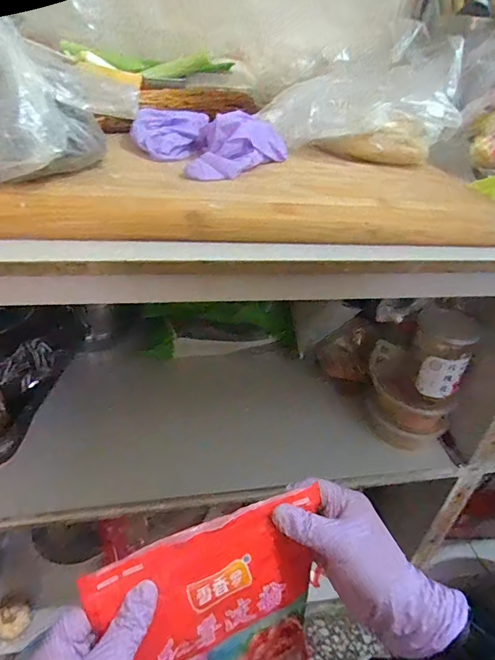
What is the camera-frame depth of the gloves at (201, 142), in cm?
40.5
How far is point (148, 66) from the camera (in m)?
0.57
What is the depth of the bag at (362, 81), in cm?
47.8
